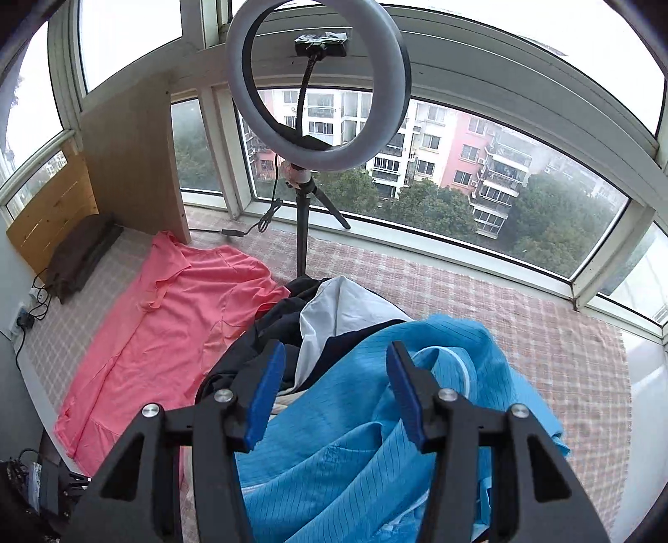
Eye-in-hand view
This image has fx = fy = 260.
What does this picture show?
Two black gripper arms with blue pads reach toward pink, black, grey and blue clothes on a checked cloth by large windows, with a ring light on a tripod behind them.
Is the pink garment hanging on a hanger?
No, it's lying flat.
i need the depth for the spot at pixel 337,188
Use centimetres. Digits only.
53.7
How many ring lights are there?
One
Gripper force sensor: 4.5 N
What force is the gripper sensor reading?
4.5 N
